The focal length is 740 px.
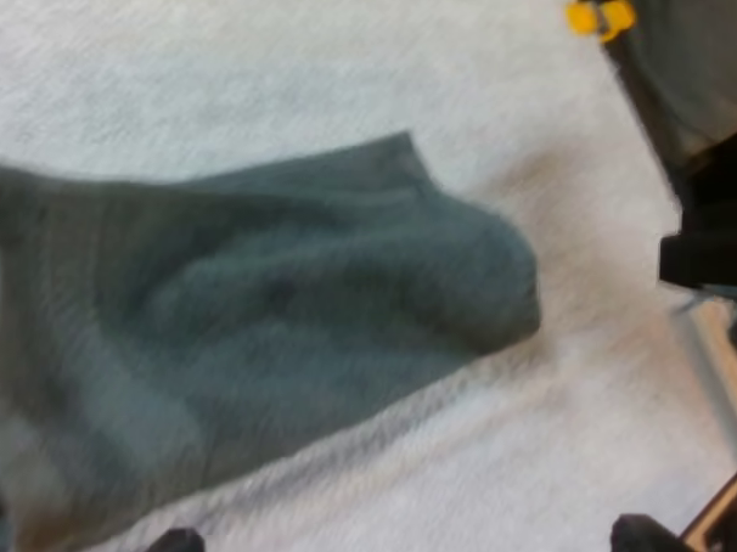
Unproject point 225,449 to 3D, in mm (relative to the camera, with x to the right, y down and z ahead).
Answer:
(-57, 69, 294)

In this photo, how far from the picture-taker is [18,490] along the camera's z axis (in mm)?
246

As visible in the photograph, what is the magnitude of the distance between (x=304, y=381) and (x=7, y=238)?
130 mm

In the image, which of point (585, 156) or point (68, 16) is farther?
point (585, 156)

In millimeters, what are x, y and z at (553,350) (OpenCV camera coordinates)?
(109, 44, 436)

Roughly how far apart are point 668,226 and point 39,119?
44.7 cm

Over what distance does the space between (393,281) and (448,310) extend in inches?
1.46

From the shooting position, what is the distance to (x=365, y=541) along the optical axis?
319mm

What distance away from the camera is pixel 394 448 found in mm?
344

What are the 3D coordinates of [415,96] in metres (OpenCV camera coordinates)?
(0.027, -0.104, 0.431)

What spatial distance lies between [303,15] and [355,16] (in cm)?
3.8

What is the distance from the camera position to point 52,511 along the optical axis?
250 millimetres

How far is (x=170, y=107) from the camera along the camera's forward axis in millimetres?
329

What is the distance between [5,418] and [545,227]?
32.9cm

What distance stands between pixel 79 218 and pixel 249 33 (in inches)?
5.43

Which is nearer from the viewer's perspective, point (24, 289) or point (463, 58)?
point (24, 289)

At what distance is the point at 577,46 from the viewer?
565mm

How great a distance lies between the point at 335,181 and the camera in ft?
1.224

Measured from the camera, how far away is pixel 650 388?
0.482 m

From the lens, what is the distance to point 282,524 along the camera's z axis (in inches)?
11.78

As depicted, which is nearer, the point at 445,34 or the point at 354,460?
the point at 354,460
